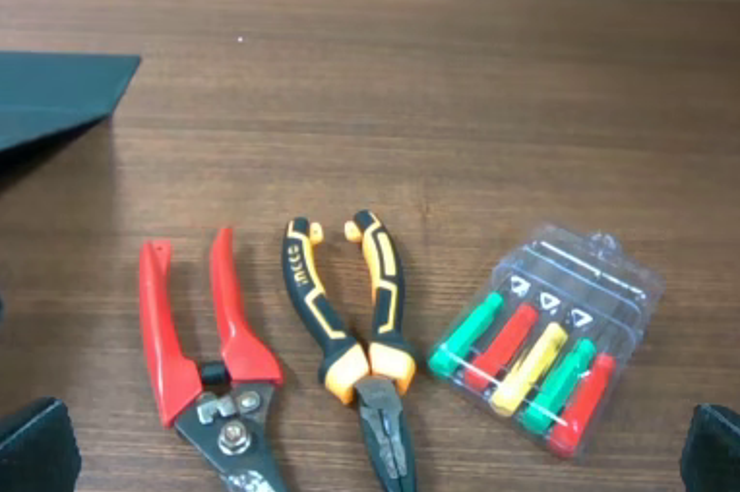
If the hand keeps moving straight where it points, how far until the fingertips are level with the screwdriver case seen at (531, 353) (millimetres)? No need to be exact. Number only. 154
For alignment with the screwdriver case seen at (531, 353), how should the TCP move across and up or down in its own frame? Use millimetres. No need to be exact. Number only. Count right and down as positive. (65, 105)
